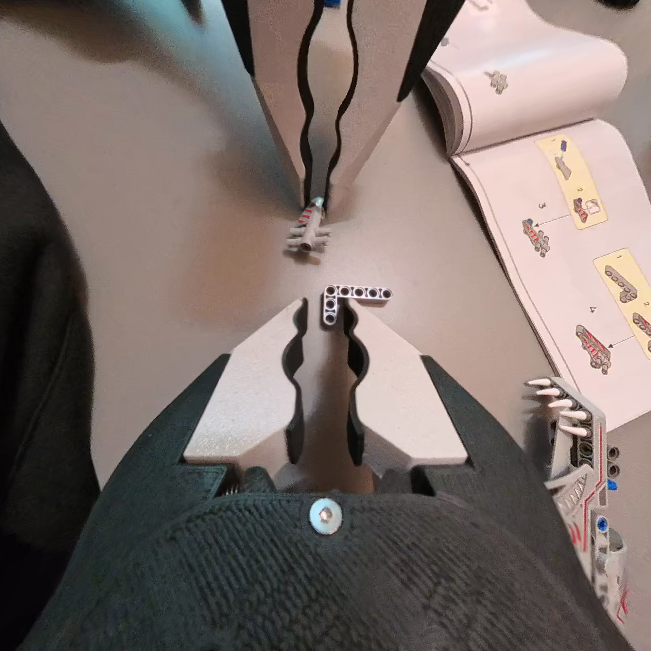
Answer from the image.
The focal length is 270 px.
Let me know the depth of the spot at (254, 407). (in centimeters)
Roughly 7.5 cm from the viewpoint.

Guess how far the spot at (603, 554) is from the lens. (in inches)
Around 5.0 in.

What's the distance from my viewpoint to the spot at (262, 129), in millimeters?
Depth: 177 mm.

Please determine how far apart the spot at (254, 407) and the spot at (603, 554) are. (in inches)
About 7.0 in, straight-line.

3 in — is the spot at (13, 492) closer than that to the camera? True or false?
false

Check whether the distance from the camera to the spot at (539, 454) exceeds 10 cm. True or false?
true

